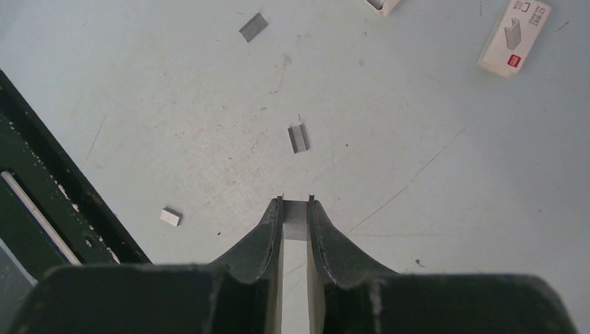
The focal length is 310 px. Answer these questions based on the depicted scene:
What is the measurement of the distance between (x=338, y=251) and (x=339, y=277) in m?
0.020

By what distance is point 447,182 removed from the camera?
0.290 meters

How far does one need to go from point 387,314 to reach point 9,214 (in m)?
0.515

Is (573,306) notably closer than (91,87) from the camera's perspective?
Yes

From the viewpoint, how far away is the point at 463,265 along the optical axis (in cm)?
29.9

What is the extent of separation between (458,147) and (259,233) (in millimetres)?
248

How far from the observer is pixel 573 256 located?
27.8cm

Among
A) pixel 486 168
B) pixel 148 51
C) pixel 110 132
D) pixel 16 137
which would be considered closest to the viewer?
pixel 486 168

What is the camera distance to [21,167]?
37.9cm

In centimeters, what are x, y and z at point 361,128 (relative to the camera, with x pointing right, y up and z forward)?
(6.3, 3.7, 29.8)

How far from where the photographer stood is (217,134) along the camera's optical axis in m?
0.326

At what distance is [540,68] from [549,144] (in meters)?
0.066

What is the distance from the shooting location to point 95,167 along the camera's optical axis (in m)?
0.362

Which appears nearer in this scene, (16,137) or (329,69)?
(329,69)

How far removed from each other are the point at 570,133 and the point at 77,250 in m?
0.538

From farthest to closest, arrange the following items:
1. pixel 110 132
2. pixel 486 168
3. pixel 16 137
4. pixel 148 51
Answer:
pixel 16 137
pixel 110 132
pixel 148 51
pixel 486 168

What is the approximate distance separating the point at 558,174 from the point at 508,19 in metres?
0.142

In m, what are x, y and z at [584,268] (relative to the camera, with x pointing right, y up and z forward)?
(0.265, -0.093, 0.278)

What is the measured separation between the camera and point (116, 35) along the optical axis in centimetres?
33.1

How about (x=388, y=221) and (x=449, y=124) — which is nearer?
(x=449, y=124)

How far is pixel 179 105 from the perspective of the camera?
0.330 metres

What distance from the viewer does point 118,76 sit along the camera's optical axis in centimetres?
33.8

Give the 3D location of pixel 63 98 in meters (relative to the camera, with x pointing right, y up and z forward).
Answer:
(-0.263, 0.078, 0.356)
